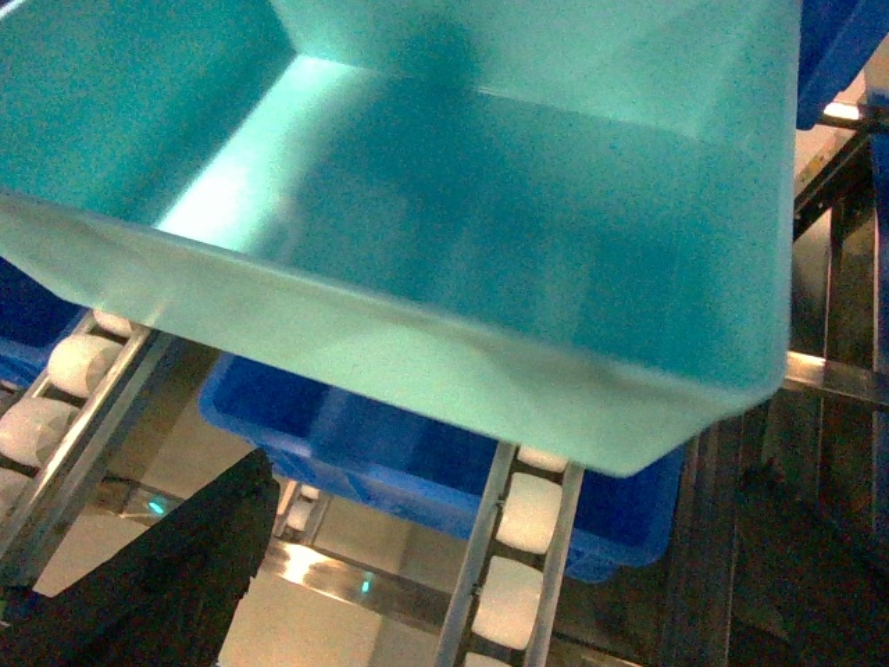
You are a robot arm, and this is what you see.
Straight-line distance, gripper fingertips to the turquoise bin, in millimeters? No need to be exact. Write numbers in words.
Two hundred twenty-eight millimetres

